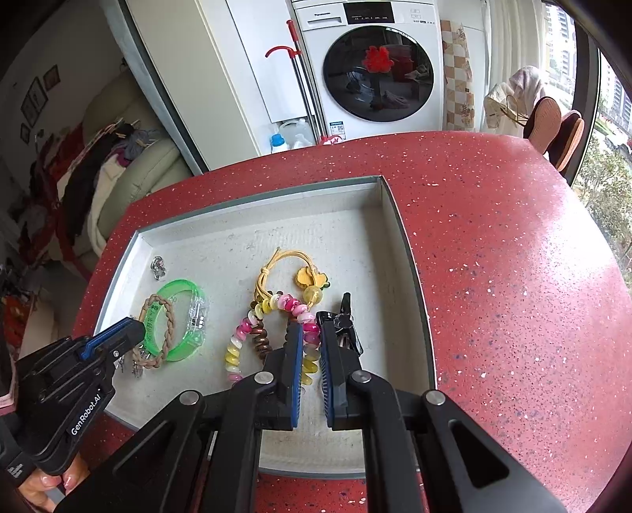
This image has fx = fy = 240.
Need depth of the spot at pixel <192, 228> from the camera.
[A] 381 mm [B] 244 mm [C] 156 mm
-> [B]
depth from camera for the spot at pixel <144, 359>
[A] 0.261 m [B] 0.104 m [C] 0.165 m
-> [C]
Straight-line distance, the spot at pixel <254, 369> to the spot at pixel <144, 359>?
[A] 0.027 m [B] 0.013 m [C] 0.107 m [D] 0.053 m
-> [C]
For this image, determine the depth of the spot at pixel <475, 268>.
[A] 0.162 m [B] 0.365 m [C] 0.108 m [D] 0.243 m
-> [A]
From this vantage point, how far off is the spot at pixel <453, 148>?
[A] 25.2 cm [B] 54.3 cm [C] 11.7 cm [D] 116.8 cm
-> [A]
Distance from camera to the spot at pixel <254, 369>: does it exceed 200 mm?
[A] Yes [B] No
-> [B]
